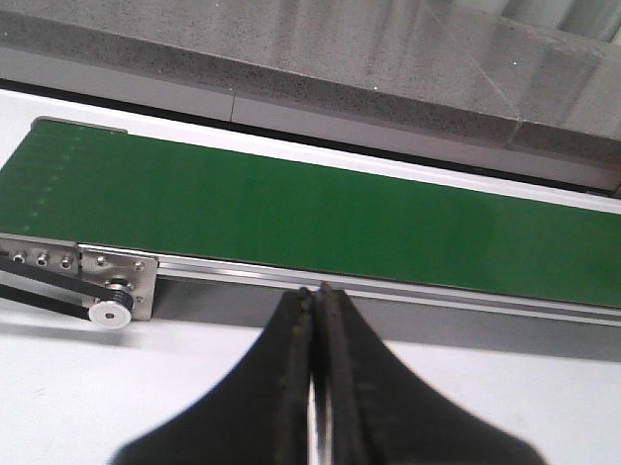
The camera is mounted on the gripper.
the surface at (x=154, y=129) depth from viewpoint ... 0.59 metres.
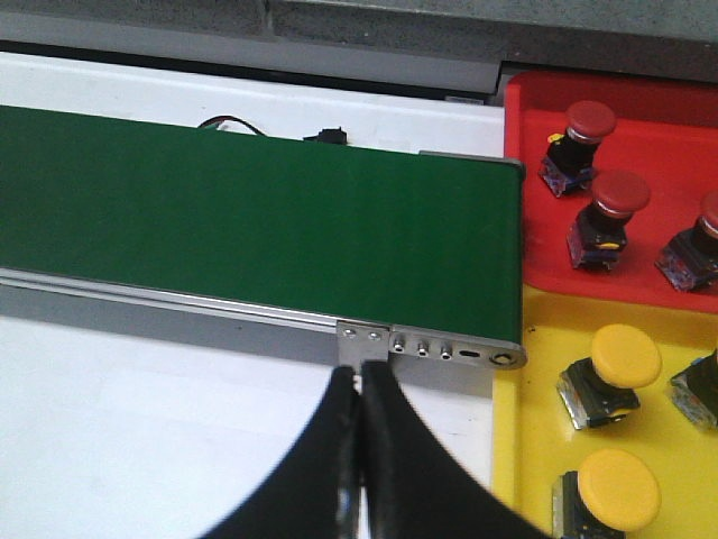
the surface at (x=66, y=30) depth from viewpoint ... 0.59 metres.
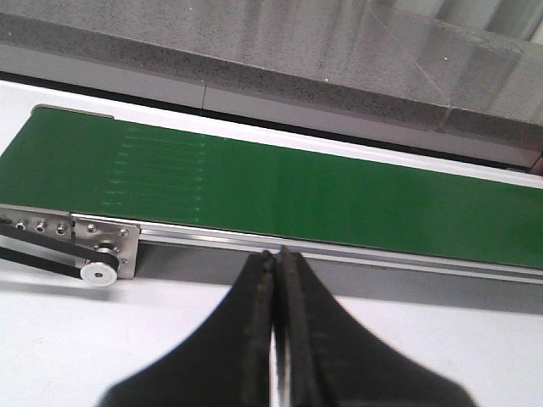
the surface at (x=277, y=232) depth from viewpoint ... 0.37 metres.
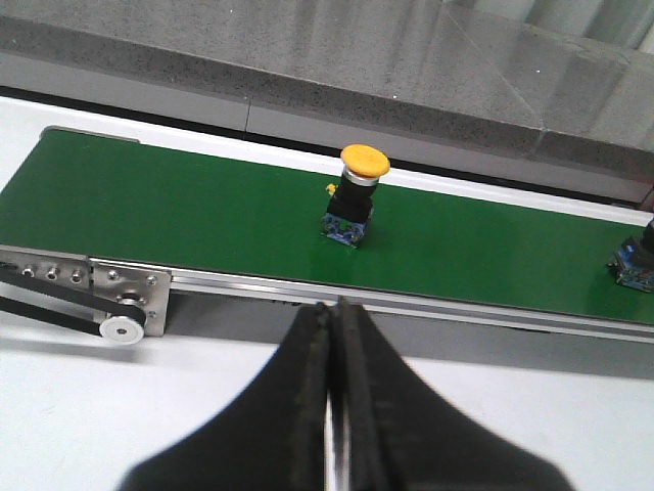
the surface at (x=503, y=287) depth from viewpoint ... 0.41 metres.
